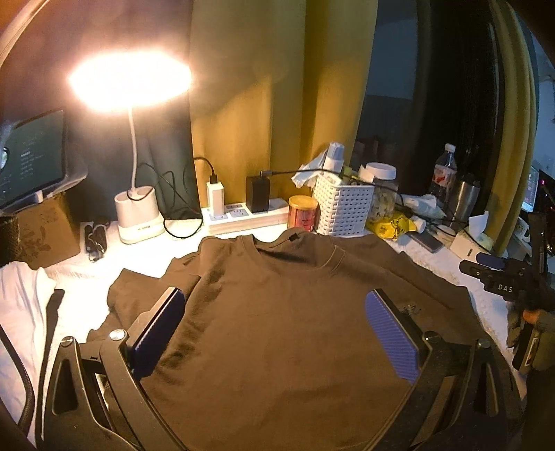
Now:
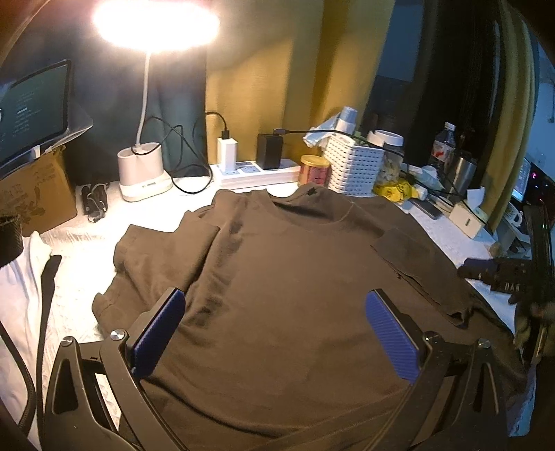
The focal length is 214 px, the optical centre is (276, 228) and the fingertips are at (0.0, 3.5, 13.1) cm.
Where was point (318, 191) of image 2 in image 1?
[301, 236]
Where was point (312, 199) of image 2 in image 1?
[295, 245]
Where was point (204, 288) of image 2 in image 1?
[178, 334]
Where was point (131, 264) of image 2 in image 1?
[120, 307]
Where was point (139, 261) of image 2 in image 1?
[127, 305]
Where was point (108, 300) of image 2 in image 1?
[101, 335]
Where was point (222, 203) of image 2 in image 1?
[206, 250]
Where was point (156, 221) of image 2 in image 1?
[147, 266]
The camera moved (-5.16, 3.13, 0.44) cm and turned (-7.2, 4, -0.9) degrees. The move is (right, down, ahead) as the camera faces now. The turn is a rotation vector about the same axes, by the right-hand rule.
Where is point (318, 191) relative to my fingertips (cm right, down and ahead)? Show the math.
Match in image 1: (301, 236)
Lens distortion: small
Corrected for the turn = (301, 236) rotated by (7.2, -4, 0.9) degrees = (286, 209)
Parallax in x = 286 - 318 = -32 px
Pixels from centre = 286 - 276 = 10 px
Depth = (focal length × move right - pixels from centre × move ahead) / parallax = (214 × (-5.16) - 10 × 0.44) / (-32) = (-1104.24 - 4.4) / (-32) = -1108.64 / (-32) = 34.6 cm
Right of the camera ≈ 7.0 cm
Down from the camera ≈ -6.1 cm
Offset = (right, down, depth) - fingertips = (7.0, -6.1, 34.6) - (0.0, 3.5, 13.1) = (7.0, -9.6, 21.5) cm
Between the fingers? no
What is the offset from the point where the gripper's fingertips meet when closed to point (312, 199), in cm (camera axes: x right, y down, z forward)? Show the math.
Match in image 1: (295, 245)
Lens distortion: small
Corrected for the turn = (295, 245) rotated by (7.2, -4, 0.9) degrees = (280, 218)
Parallax in x = 280 - 312 = -32 px
Pixels from centre = 280 - 276 = 4 px
Depth = (focal length × move right - pixels from centre × move ahead) / parallax = (214 × (-5.16) - 4 × 0.44) / (-32) = (-1104.24 - 1.76) / (-32) = -1106 / (-32) = 34.6 cm
Right of the camera = (x - centre x) × depth / focal length = (312 - 276) × 34.6 / 214 = 5.8 cm
Down from the camera = (y - centre y) × depth / focal length = (199 - 228) × 34.6 / 214 = -4.7 cm
Offset = (right, down, depth) - fingertips = (5.8, -4.7, 34.6) - (0.0, 3.5, 13.1) = (5.8, -8.2, 21.5) cm
Between the fingers? no
